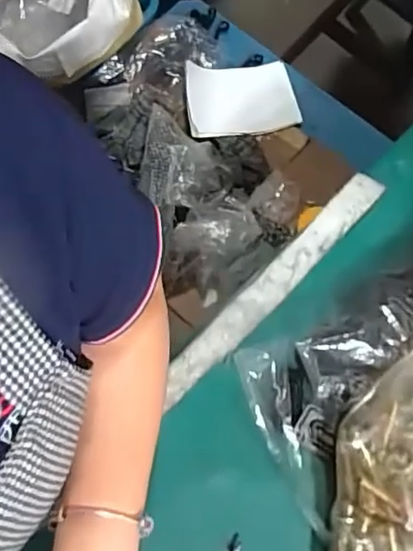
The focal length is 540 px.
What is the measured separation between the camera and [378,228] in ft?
1.847

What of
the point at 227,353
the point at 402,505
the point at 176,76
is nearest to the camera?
the point at 402,505

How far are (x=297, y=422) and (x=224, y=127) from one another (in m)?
0.555

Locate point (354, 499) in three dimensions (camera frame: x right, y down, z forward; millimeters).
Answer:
(111, 161, 465)

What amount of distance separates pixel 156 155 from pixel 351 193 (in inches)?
14.39

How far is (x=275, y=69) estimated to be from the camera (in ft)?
3.021

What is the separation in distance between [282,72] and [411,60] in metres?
0.478

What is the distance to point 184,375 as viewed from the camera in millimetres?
506

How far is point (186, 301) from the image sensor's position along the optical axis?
83.1 cm

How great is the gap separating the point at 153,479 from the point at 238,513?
0.244 feet

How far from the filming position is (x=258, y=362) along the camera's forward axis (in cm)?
47.0

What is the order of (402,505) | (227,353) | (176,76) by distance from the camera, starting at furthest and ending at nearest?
(176,76) > (227,353) > (402,505)

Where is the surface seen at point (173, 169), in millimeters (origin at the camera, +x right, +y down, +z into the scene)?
(-50, -165, 802)

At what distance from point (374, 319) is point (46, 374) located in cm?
31.1

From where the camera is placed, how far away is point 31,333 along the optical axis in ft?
0.840

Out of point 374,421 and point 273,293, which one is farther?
point 273,293

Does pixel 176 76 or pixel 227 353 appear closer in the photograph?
pixel 227 353

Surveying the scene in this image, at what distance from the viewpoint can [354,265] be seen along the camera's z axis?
0.547 m

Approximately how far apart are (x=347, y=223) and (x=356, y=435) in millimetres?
190

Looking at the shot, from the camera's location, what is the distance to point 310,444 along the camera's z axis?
50.8 centimetres

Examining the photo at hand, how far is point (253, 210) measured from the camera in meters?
0.822

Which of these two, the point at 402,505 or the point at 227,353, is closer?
the point at 402,505

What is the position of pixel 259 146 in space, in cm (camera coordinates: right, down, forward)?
(9.2, -22.8, 91.0)
